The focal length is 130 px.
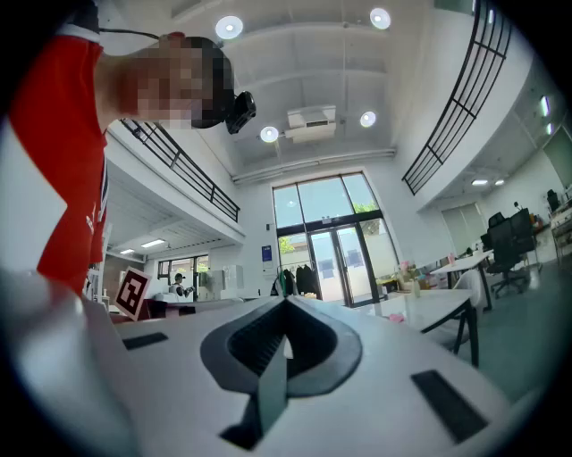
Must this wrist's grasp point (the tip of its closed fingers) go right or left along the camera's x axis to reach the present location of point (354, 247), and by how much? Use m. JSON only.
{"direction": "right", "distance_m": 2.007}

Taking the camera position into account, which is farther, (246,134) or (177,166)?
(246,134)

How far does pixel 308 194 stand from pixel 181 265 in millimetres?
5597

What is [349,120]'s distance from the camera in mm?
3912

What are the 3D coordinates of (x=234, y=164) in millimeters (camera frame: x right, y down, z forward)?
(-1954, -2374, 4450)

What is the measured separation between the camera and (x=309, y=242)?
4039 millimetres

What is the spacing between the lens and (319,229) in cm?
410.5

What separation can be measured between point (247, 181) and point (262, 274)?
3303mm

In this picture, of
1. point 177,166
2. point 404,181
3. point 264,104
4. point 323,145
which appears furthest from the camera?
point 323,145

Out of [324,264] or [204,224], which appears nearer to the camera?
[204,224]

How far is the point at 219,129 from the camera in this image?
334.3cm

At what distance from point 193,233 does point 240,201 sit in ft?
6.417

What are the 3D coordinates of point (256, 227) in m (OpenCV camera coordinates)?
(-1.019, -0.073, 4.206)

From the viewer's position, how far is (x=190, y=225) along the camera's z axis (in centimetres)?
298.1

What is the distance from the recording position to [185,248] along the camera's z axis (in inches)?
168.86

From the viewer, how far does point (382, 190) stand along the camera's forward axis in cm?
394.0

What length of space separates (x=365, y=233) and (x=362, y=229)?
15.9 cm

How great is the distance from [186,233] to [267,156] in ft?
12.899

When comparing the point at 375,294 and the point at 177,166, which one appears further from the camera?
the point at 375,294

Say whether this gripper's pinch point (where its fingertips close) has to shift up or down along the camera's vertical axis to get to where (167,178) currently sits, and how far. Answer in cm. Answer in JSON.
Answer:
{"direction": "up", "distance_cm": 88.0}

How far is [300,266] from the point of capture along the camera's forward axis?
147.57 inches

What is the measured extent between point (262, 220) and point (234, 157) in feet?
8.456

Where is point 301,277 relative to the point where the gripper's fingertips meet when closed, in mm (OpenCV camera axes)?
(370, 1231, 3378)

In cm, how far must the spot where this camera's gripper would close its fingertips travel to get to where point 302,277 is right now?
361.3

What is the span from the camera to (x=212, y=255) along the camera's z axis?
13.376ft

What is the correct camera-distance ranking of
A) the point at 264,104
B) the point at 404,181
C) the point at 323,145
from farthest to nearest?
the point at 323,145 → the point at 404,181 → the point at 264,104

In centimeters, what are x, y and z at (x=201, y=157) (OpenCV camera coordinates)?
(-230.7, -192.3, 297.3)
